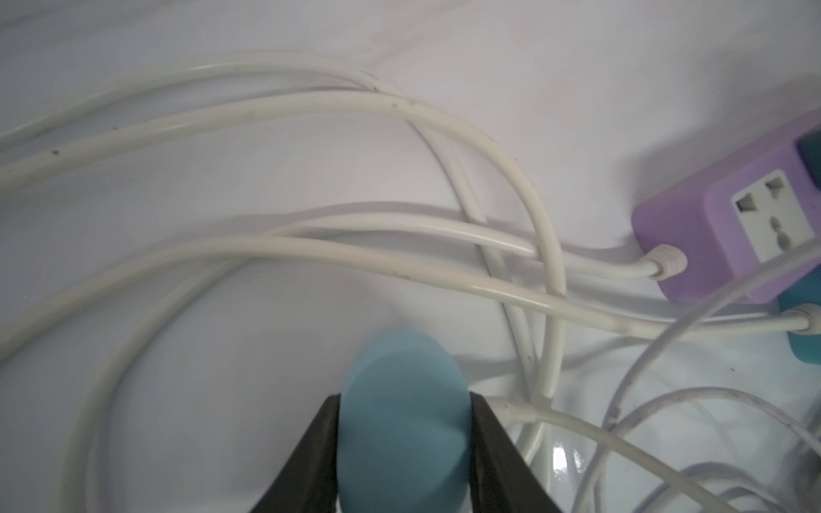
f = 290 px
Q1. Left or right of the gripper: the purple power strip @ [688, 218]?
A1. right

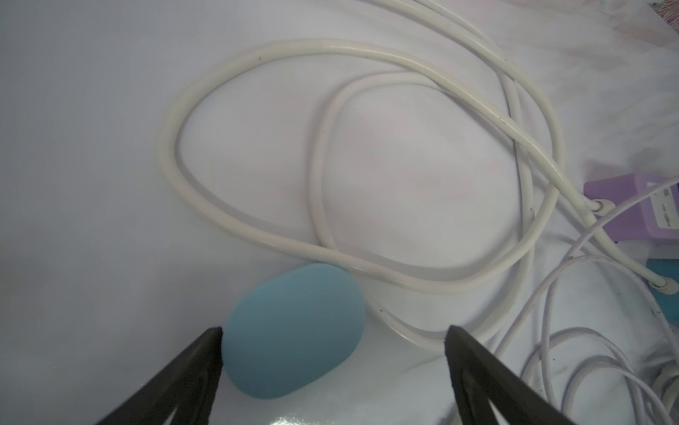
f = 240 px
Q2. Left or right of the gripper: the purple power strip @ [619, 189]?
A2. right

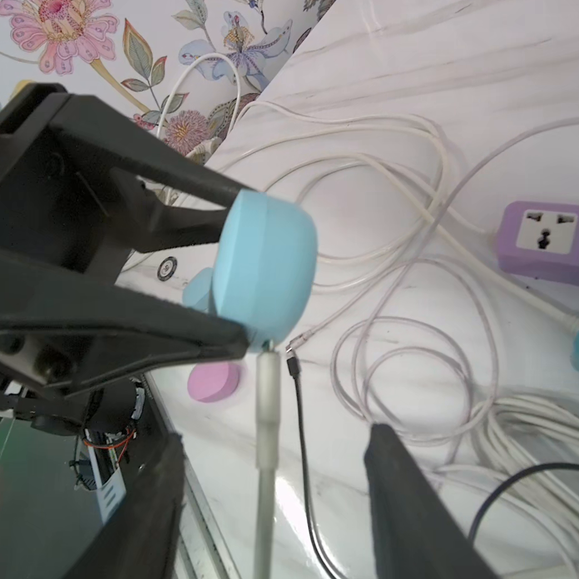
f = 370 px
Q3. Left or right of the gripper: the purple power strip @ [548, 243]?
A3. right

